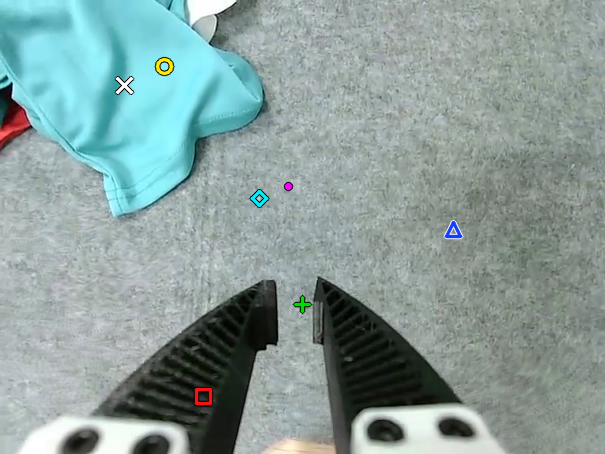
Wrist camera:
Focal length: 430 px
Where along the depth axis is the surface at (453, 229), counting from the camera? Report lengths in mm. roughly 295 millimetres
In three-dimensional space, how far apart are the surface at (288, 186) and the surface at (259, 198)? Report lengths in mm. roughly 23 millimetres
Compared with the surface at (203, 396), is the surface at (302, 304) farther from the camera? yes
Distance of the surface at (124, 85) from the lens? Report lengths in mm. roughly 292 millimetres
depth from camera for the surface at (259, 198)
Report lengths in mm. roughly 308 millimetres
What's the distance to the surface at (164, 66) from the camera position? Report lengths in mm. roughly 289 millimetres
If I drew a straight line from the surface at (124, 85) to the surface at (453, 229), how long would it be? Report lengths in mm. roughly 244 millimetres
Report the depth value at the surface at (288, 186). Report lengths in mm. roughly 307 millimetres
